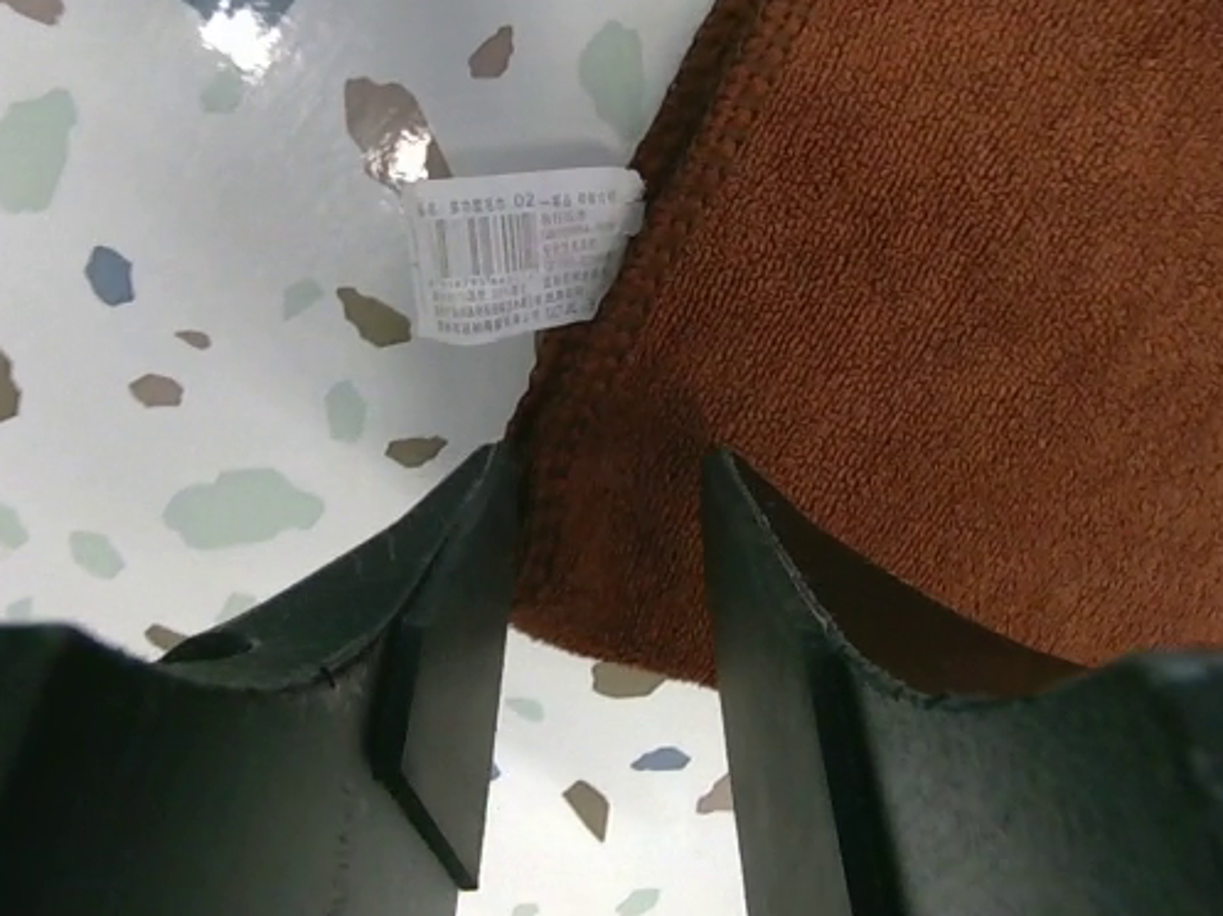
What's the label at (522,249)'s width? 3.1 centimetres.
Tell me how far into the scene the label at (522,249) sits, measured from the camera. 14.1 centimetres.
